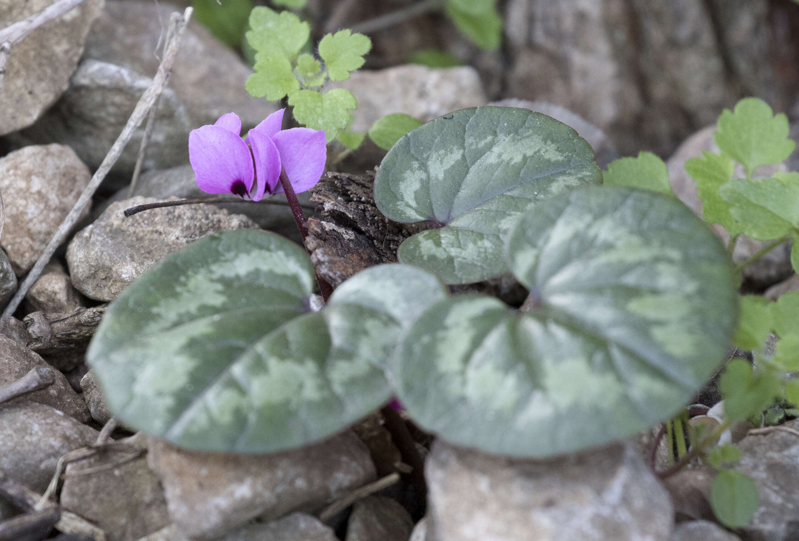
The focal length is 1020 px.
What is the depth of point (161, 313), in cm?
15.2
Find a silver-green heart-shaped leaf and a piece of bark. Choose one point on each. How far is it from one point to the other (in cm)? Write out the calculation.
Silver-green heart-shaped leaf: pixel (251, 345), depth ≈ 14.7 cm
Piece of bark: pixel (352, 228), depth ≈ 18.8 cm
Gap in the image plane ≈ 2.2 cm
Depth gap = 18.8 - 14.7 = 4.1 cm
Distance = √(gap in the image plane² + depth gap²) = √(2.2² + 4.1²) = 4.7 cm
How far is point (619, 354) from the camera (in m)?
0.138
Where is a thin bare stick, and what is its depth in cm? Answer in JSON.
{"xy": [201, 202], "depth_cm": 18.8}
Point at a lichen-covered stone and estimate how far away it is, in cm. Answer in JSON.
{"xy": [138, 242], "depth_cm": 19.5}
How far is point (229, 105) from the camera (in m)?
0.248
